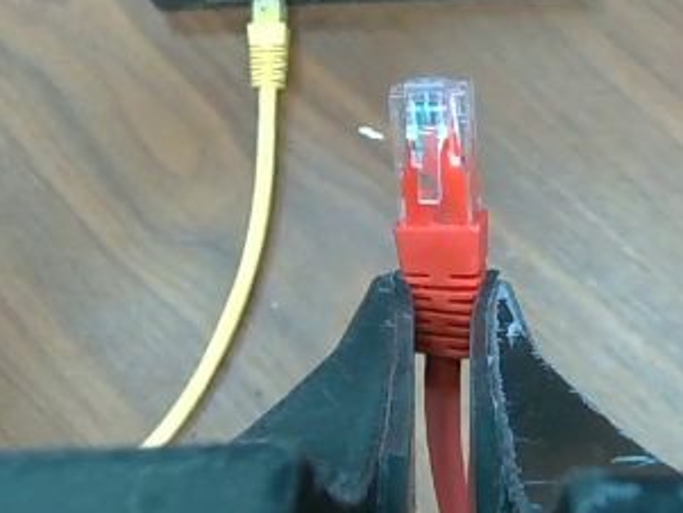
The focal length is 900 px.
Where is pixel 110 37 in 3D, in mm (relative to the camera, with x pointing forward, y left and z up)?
(333, 84, 80)

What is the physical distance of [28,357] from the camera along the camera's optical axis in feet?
1.074

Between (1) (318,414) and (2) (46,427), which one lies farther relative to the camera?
(2) (46,427)

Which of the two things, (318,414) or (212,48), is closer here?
(318,414)

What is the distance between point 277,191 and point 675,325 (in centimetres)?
14.6

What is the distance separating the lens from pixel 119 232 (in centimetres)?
32.7

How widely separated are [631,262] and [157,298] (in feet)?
0.543

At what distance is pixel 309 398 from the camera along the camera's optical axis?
9.6cm

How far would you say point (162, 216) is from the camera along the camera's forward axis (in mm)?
325

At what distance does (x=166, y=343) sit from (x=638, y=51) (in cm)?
19.6

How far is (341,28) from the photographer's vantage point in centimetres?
32.1

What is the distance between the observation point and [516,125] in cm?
31.0

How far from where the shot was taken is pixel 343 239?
1.036ft

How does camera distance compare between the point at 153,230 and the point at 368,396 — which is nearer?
the point at 368,396

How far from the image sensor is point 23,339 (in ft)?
1.077

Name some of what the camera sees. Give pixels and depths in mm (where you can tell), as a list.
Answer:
- yellow cable (266,39)
- red plug (439,164): 126 mm

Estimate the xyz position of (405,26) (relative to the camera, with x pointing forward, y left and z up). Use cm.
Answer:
(31.8, -2.3, 8.3)

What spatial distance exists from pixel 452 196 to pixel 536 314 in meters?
0.187
